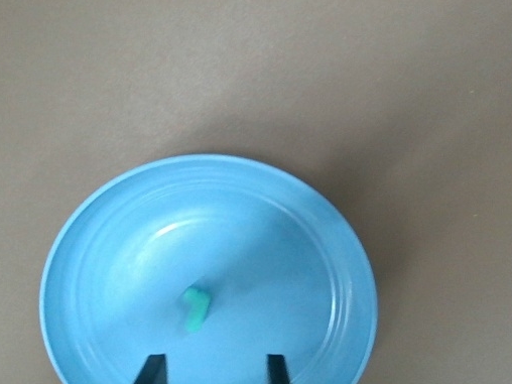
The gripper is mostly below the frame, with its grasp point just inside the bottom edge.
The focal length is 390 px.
How far left or right should I steer the arm to line up with the blue plate near (107, 255)? Round it.
7 cm left
Teleop check — nudging the hand 4 cm forward, would it still be short of the blue plate near (107, 255)? (yes/no)
yes
